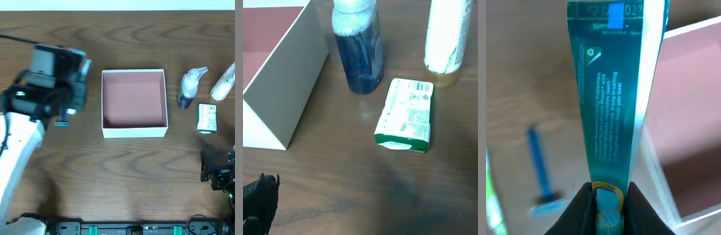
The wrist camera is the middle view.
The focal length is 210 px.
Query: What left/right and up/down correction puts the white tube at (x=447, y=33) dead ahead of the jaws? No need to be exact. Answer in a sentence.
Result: In the wrist camera view, aligning the jaws with the white tube at (x=447, y=33) takes a move of 72 mm to the right and 59 mm up.
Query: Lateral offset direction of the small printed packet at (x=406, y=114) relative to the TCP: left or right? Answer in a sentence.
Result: To line up with the small printed packet at (x=406, y=114), the gripper must shift right.
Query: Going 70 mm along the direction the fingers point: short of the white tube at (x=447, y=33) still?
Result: Yes
